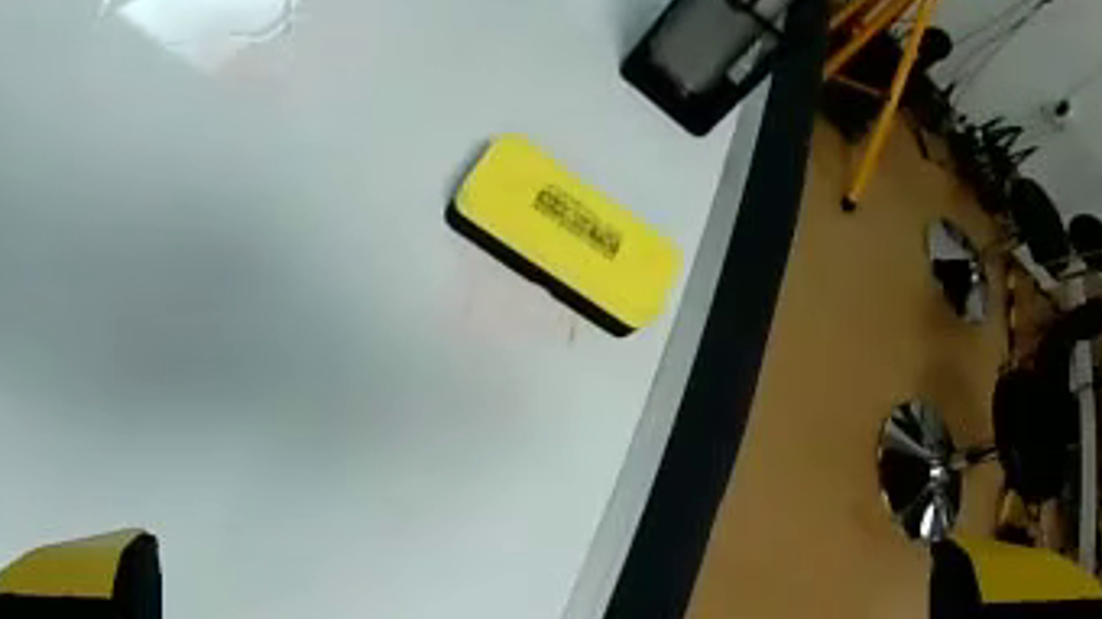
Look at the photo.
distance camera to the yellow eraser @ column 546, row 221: 12.4 in
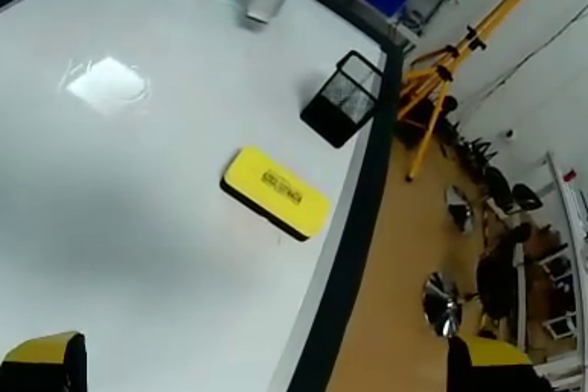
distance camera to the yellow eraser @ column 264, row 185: 12.4 in
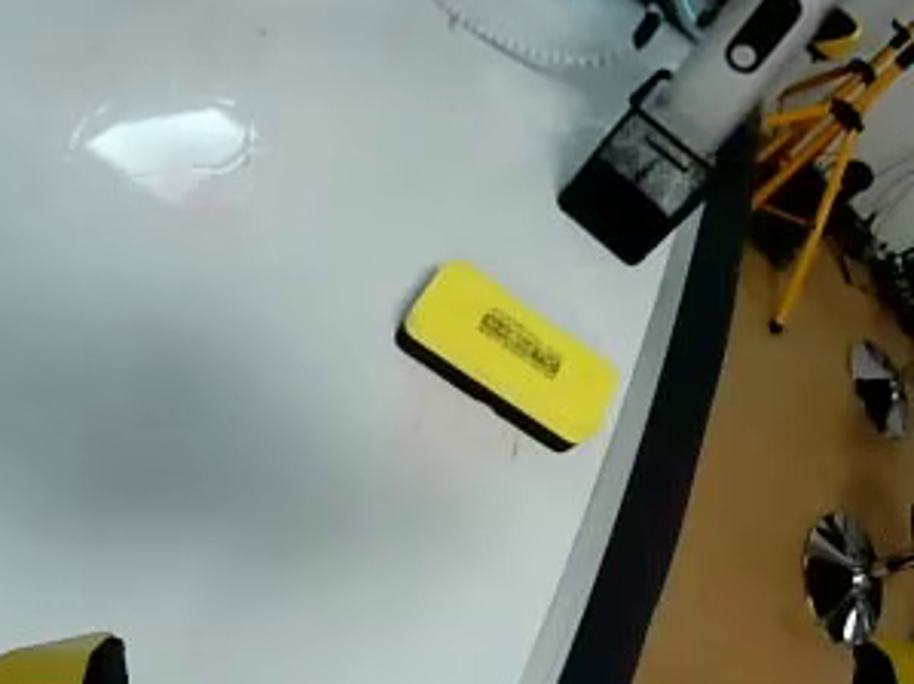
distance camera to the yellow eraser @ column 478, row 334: 12.4 in
